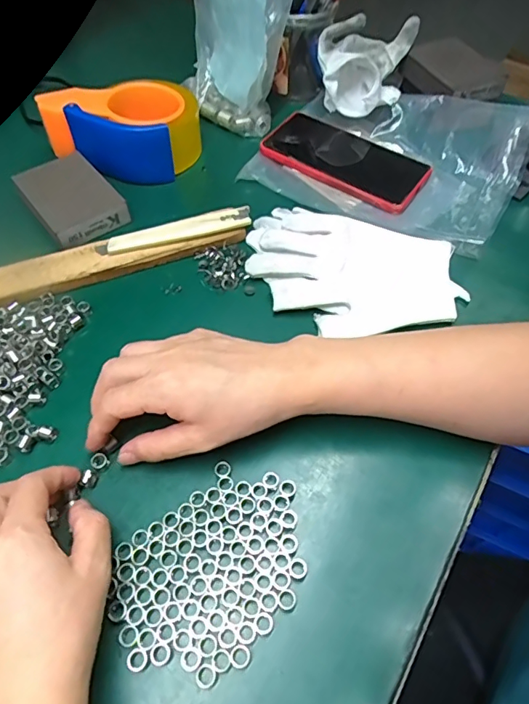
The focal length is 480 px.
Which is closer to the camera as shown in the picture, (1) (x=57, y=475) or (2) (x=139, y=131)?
(1) (x=57, y=475)

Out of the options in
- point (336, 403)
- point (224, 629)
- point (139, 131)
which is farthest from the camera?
point (139, 131)

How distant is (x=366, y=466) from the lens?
31.6 centimetres

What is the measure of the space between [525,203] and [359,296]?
0.24m

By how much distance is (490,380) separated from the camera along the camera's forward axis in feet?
0.96

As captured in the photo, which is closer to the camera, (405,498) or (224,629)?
(224,629)

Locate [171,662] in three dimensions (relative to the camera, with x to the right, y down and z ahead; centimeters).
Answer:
(-4.9, 16.6, 25.4)

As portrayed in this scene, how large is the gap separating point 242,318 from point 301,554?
0.19 metres

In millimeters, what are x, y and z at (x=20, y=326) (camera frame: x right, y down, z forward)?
(-189, -20, 369)

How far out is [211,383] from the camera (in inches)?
11.14

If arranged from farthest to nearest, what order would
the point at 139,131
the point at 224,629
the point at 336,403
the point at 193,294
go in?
1. the point at 139,131
2. the point at 193,294
3. the point at 336,403
4. the point at 224,629

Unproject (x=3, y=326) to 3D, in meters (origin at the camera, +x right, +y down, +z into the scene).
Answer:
(-0.202, -0.019, 0.371)

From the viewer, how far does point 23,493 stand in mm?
254

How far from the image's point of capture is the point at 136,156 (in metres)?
0.47

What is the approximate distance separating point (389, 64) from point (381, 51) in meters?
0.02

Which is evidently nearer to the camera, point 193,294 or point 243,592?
point 243,592

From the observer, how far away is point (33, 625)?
21.5cm

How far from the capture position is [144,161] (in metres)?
0.47

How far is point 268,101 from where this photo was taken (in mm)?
546

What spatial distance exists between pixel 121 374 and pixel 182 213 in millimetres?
266

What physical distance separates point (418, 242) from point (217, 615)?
0.33m

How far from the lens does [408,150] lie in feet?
1.67

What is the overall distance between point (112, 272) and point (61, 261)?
0.141 feet
